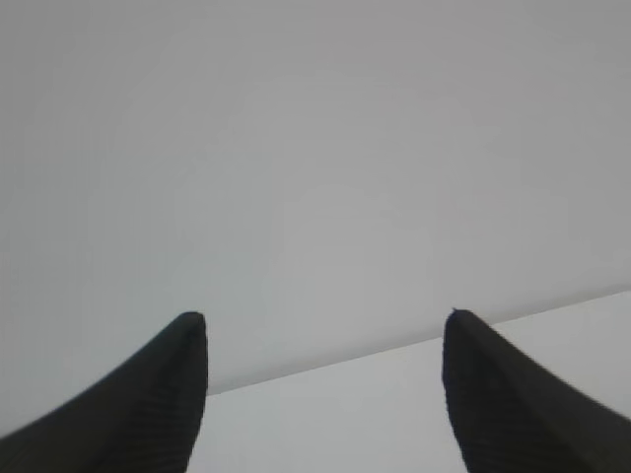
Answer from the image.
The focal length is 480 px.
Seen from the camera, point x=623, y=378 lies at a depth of 0.507m.
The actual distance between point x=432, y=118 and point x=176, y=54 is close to 0.253m.
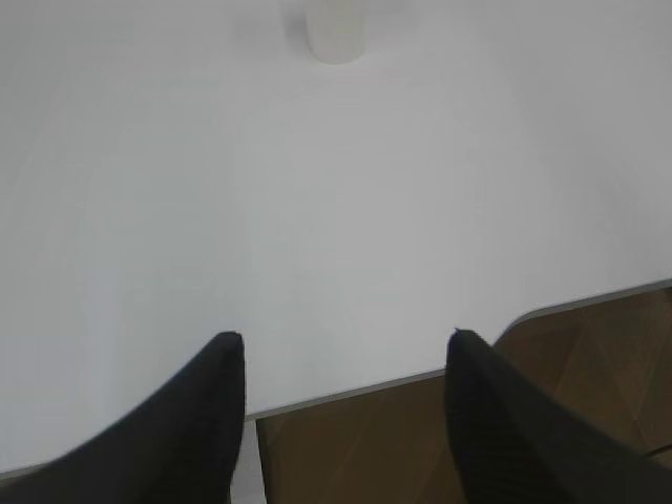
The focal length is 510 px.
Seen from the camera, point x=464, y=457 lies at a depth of 0.105m.
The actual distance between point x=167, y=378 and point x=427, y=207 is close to 0.231m.
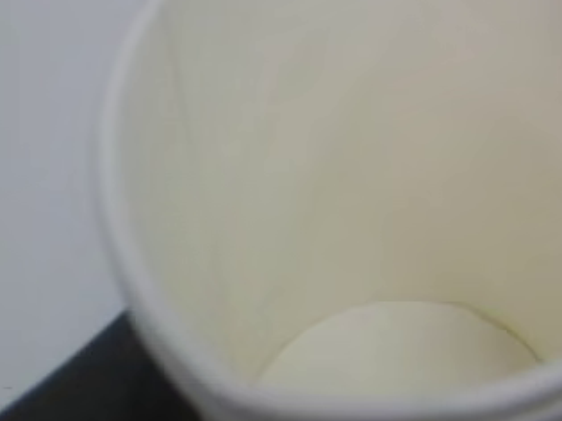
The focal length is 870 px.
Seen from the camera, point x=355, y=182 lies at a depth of 0.152m.
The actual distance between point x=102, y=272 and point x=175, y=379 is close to 0.244m.
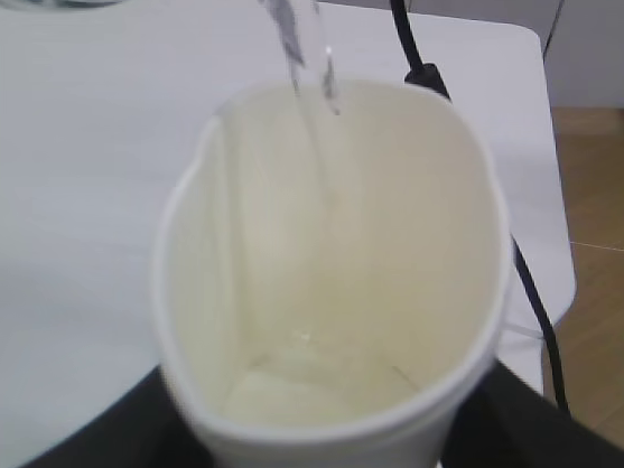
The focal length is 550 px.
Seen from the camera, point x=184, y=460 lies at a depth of 0.091m.
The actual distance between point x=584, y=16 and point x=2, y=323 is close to 1.559m.
